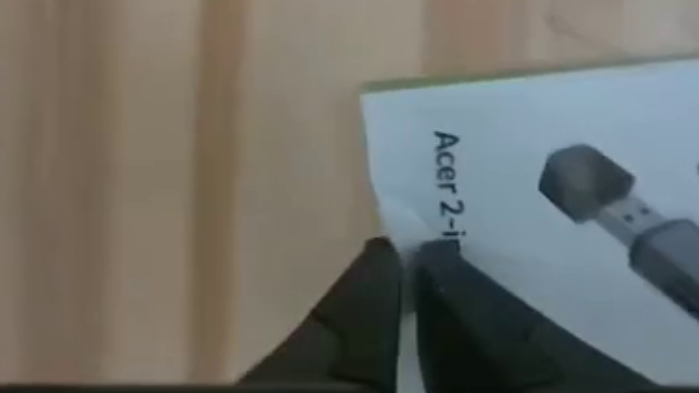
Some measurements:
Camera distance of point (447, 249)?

Roughly 0.100 meters.

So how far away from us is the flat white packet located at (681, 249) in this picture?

0.099 meters from the camera.

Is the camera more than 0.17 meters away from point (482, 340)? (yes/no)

no

